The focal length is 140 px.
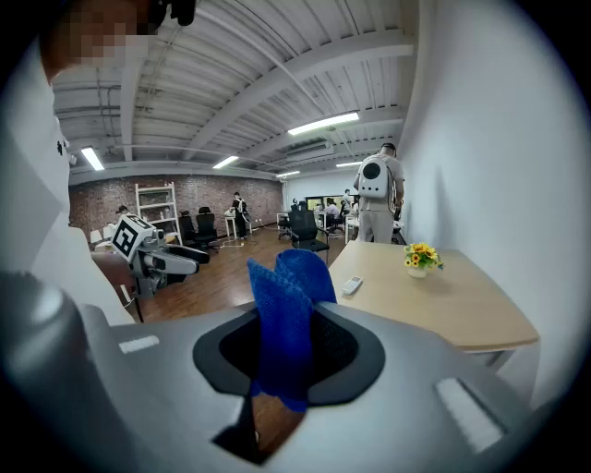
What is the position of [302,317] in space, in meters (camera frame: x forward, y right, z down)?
(0.082, 0.005, 0.055)

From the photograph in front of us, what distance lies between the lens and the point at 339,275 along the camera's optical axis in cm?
68.9

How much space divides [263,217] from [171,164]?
12.537ft

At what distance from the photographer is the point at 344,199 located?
15.127 feet

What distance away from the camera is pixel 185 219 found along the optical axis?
3227 millimetres

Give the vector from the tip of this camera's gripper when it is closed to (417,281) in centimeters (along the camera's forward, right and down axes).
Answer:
(41.8, 60.0, 18.3)

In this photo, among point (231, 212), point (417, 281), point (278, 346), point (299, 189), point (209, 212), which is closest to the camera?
point (278, 346)

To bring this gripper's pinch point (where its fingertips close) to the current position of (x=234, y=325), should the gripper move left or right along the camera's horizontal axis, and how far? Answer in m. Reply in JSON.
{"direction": "left", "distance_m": 0.027}

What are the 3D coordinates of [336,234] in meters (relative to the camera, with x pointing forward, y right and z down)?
(4.322, 1.317, 0.056)

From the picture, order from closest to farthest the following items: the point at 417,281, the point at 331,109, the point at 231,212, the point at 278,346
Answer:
1. the point at 278,346
2. the point at 417,281
3. the point at 331,109
4. the point at 231,212

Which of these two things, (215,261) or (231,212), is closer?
(215,261)

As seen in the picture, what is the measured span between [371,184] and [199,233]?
3.787m

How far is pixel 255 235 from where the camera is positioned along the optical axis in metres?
4.783

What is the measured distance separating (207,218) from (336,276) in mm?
3596

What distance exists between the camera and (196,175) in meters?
3.699

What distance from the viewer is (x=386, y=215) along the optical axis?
130.7cm

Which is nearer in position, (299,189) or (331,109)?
(331,109)

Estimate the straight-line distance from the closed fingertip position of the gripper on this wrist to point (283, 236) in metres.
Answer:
4.349

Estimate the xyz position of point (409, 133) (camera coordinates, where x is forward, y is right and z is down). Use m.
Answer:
(1.827, 2.131, -1.844)

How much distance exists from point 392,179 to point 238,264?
2.757 metres

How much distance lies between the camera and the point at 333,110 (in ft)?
6.932

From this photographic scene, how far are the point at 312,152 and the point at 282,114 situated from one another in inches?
65.60

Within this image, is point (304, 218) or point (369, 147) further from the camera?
point (369, 147)

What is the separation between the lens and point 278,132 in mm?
3002

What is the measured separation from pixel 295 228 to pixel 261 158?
11.697ft

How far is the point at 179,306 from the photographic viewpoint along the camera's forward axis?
1.349m

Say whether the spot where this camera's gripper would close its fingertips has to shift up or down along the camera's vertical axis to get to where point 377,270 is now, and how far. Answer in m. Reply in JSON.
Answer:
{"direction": "down", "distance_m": 0.158}
